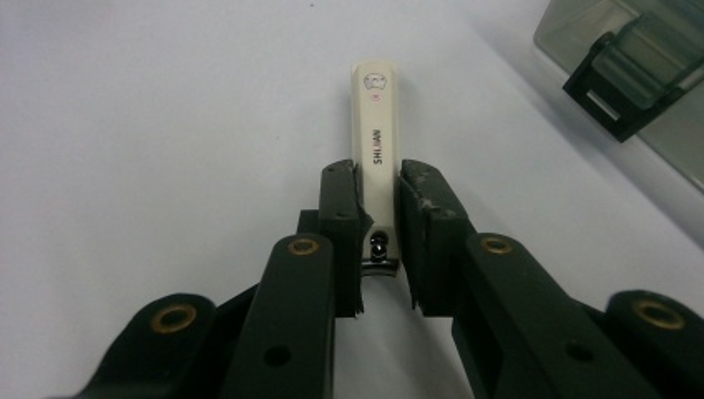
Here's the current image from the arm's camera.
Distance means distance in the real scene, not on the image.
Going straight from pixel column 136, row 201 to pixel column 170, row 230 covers 17 millimeters.
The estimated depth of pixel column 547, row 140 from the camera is 122 millimeters.
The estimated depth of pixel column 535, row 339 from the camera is 51 millimeters.
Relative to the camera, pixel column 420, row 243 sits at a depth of 80 millimeters.
